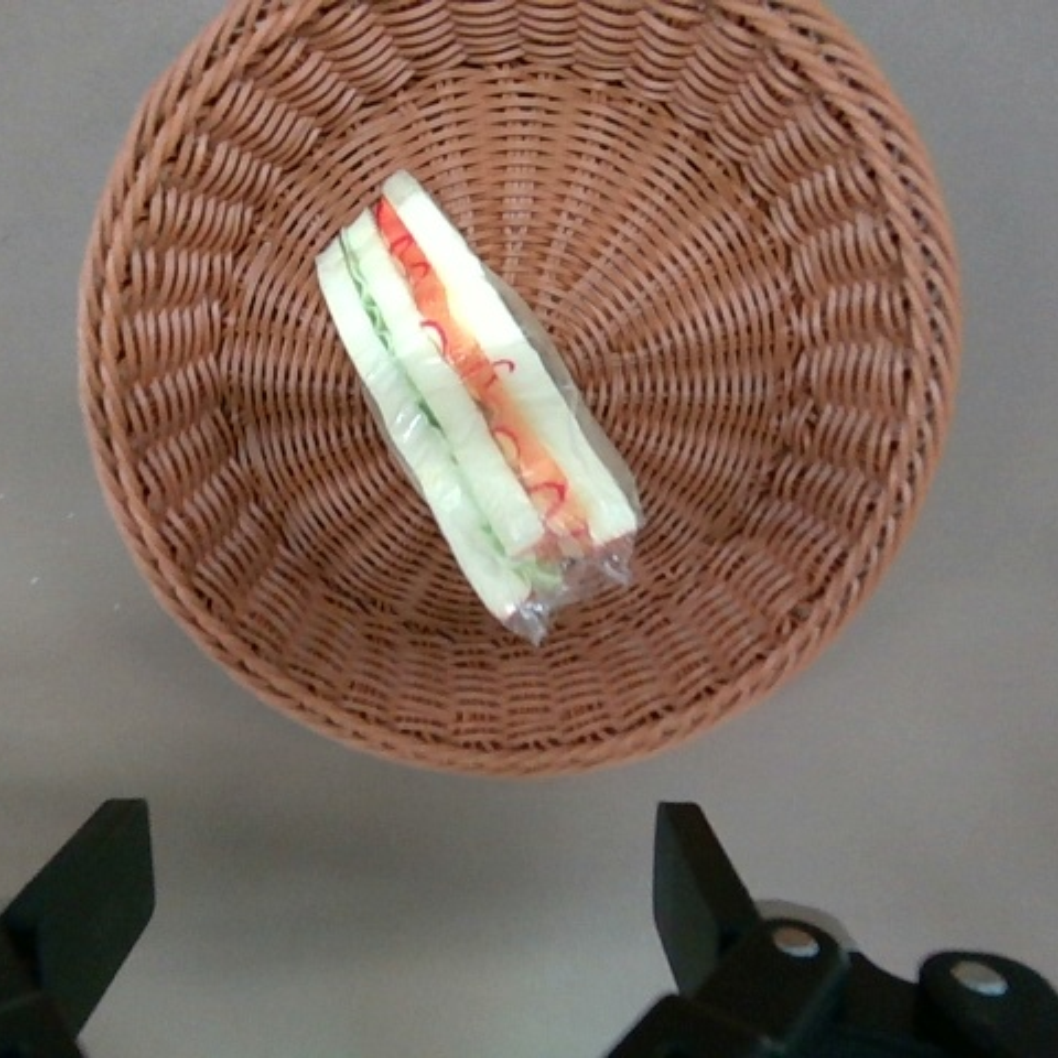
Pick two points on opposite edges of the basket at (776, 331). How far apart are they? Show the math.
Actual span ≈ 28.9 cm
Edge pixels: (82, 387), (953, 387)
Span in pixels = 953 - 82 = 871 px
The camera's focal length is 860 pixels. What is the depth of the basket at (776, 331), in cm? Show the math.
Distance = focal length × actual span / span in pixels = 860 × 28.9 / 871 = 28.5 cm
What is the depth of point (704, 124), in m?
0.294
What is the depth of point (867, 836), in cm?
41.4
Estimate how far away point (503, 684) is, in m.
0.352
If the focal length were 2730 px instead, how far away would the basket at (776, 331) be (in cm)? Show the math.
Distance = focal length × actual span / span in pixels = 2730 × 28.9 / 871 = 90.6 cm
